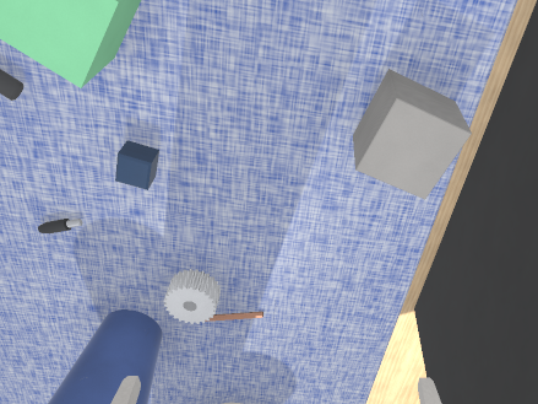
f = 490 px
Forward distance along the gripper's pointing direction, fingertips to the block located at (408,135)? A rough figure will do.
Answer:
7 inches
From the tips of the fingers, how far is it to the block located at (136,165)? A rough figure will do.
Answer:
9 inches
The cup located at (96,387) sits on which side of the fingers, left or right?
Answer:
left
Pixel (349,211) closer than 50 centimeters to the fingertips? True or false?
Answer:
true
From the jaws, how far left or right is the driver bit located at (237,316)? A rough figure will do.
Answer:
2 inches left
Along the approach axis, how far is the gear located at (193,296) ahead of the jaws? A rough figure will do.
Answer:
8 inches
